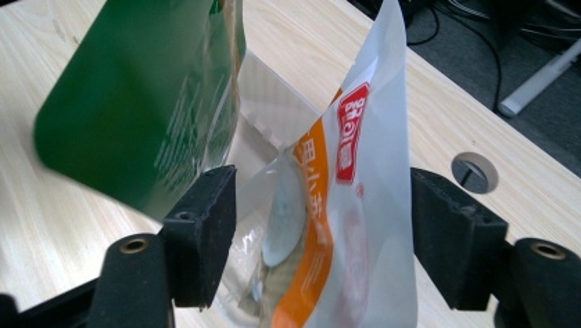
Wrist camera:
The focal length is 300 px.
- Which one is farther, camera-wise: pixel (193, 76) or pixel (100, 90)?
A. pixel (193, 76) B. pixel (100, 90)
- A
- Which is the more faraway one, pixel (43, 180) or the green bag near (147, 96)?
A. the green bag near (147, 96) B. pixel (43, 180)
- B
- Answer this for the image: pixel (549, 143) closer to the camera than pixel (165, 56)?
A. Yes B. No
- B
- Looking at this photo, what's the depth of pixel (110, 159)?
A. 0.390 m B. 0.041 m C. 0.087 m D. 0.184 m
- C
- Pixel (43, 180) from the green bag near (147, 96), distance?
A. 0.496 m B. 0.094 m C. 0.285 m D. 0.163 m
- C
